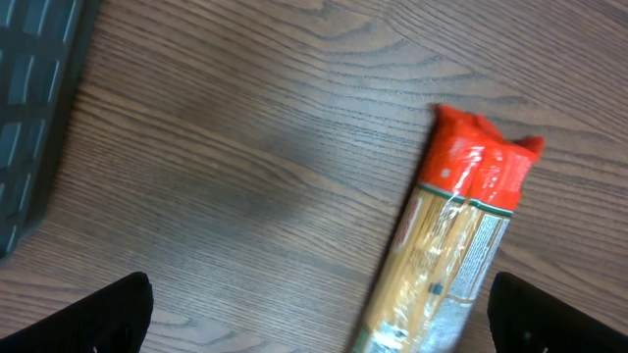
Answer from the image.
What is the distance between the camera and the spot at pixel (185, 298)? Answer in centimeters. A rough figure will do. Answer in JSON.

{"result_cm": 27}

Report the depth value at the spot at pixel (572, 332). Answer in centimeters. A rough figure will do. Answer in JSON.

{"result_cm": 6}

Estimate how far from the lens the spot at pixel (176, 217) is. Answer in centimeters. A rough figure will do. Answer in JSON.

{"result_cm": 26}

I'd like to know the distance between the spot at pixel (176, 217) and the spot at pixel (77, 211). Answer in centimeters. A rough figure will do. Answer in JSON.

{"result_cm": 8}

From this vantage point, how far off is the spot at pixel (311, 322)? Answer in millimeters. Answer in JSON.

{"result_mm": 290}

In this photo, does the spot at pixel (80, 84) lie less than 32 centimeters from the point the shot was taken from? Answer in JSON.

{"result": true}

